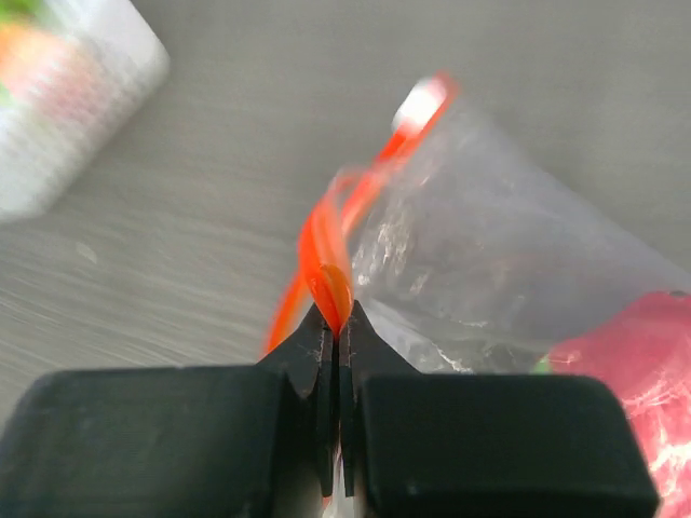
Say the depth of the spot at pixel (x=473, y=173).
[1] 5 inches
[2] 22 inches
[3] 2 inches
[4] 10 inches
[4] 10 inches
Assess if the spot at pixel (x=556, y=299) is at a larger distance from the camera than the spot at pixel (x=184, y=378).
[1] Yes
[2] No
[1] Yes
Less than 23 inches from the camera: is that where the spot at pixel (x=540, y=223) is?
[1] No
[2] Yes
[2] Yes
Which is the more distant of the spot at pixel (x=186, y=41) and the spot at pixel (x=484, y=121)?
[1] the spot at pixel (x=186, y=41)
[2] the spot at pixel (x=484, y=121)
[1] the spot at pixel (x=186, y=41)
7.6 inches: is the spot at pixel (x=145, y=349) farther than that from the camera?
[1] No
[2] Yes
[2] Yes
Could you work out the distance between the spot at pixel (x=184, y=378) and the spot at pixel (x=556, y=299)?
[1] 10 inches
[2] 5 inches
[1] 10 inches
